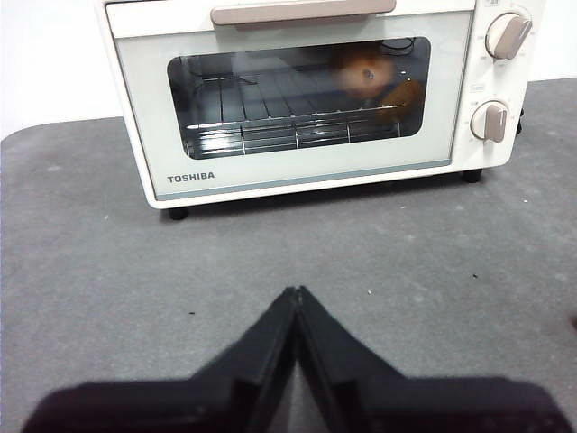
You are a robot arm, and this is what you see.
Question: From where this photo was taken, how far away is the spot at pixel (136, 19)? [centimetres]
Answer: 29.9

Question: From where this photo was taken, how far away is the spot at pixel (32, 383)? [centimetres]
Answer: 25.6

Question: From where this photo was taken, how far away is the spot at pixel (235, 55)? [centimetres]
Answer: 32.4

Question: From where this photo was taken, how far away is the spot at pixel (508, 374)? [centimetres]
Answer: 24.5

Question: From where this photo was taken, how far away is the spot at pixel (405, 122)? [centimetres]
Answer: 38.0

